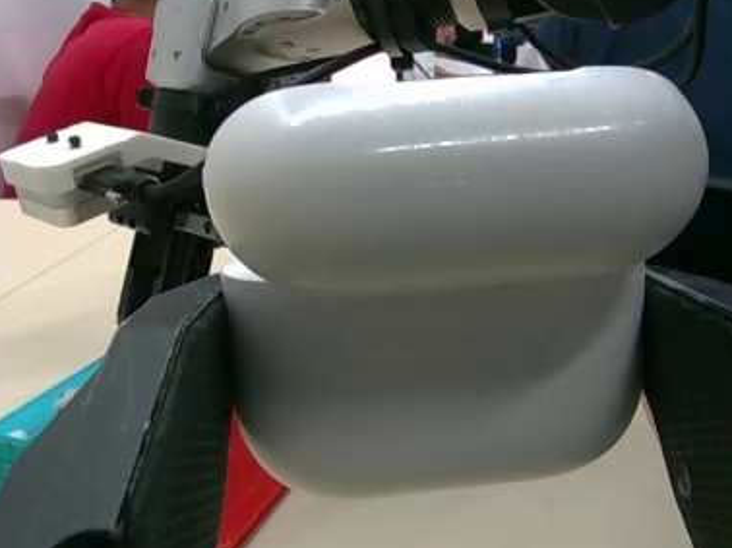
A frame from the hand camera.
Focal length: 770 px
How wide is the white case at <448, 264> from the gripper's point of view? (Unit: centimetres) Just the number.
4.9

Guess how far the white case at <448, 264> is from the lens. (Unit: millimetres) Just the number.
79

